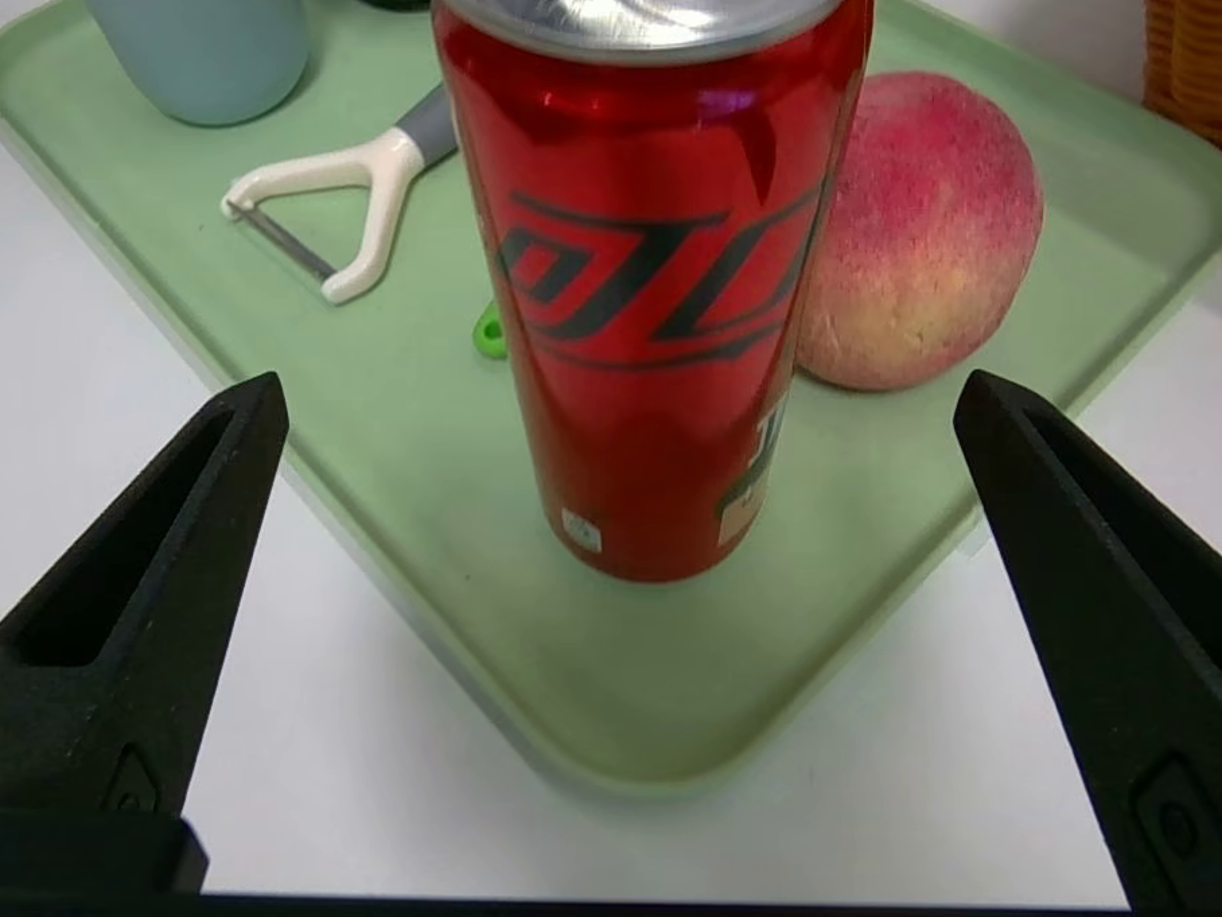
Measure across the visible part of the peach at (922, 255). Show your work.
True span ≈ 7.4 cm
Edges: (882, 389), (972, 90)
Span in pixels = √((972 - 882)² + (389 - 90)²) = 312 px
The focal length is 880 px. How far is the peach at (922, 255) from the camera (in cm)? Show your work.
Distance from the camera = focal length × true span / span in pixels = 880 × 7.4 / 312 = 20.9 cm
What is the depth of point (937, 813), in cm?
18.9
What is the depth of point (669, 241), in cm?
11.3
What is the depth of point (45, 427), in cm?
25.3
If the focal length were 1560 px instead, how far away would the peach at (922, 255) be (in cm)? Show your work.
Distance from the camera = focal length × true span / span in pixels = 1560 × 7.4 / 312 = 37.0 cm
